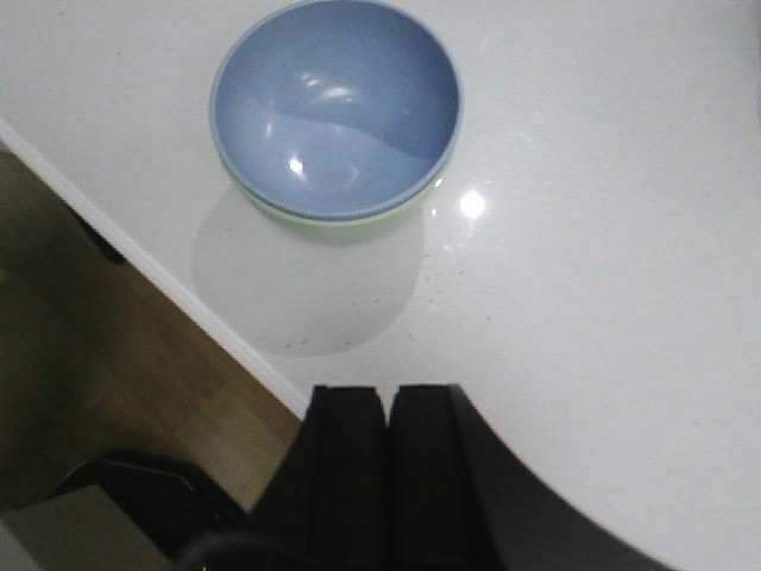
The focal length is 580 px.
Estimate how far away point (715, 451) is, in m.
0.312
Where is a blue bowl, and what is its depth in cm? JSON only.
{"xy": [337, 94], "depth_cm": 37.2}
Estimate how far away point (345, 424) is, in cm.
9.7
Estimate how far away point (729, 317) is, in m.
0.344
